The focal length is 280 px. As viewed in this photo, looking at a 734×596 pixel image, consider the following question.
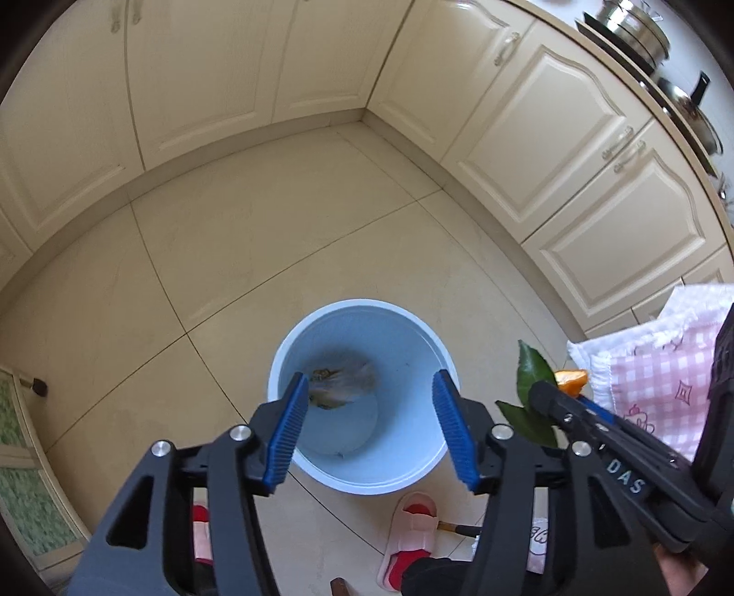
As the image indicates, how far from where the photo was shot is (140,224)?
55.1 centimetres

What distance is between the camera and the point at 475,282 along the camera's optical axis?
0.826 m

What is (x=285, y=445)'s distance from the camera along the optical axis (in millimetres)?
83

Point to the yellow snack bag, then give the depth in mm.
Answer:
(341, 383), 512 mm

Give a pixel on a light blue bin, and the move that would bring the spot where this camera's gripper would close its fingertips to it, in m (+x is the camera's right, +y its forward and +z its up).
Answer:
(413, 477), offset (0.052, 0.160, -0.169)

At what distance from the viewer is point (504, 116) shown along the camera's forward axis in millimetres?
636

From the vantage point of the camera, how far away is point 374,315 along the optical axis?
38.8cm

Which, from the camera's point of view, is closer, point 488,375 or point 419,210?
point 488,375

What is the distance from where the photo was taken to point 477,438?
3.03 inches

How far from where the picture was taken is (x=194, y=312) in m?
0.528

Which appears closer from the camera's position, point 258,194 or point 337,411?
point 337,411

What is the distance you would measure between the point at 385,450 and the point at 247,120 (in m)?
0.921

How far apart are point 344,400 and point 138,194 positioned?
2.652 feet

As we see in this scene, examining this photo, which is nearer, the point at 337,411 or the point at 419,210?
the point at 337,411

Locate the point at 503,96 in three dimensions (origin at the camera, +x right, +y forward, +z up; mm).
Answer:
(397, 594, 623)

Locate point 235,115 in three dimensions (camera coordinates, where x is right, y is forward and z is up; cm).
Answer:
(-38.7, 60.9, 55.4)

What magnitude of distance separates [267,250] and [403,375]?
43.4 cm

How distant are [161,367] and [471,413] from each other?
0.599 meters

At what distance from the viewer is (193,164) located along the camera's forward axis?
654mm
